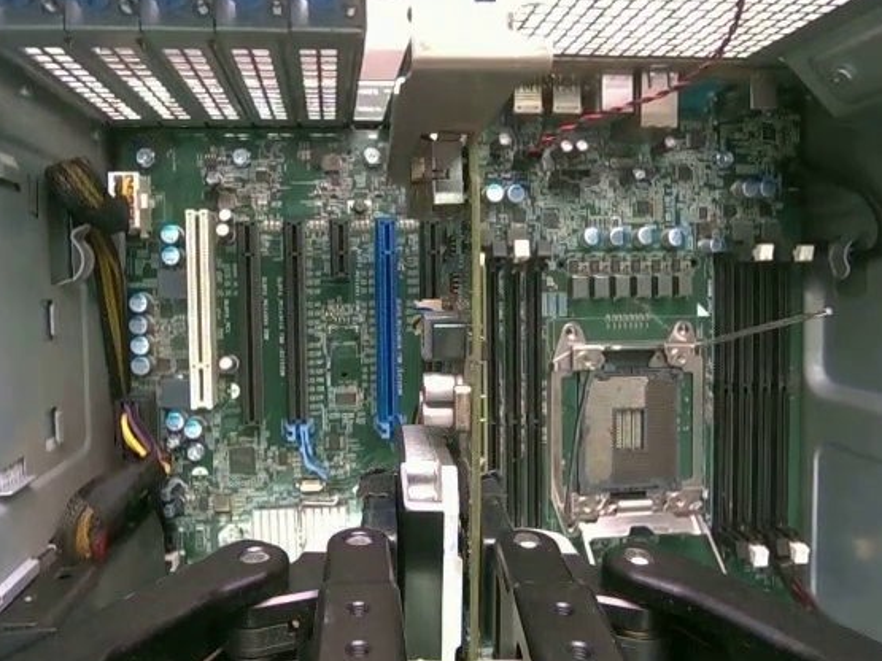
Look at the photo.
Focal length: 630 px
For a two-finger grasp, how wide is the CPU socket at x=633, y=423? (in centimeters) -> About 7.7 cm
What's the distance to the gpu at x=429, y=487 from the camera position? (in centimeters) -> About 12.9 cm
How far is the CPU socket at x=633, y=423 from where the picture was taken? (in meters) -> About 0.300 m
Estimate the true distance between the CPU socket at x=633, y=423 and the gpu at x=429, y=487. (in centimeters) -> About 20.3 cm
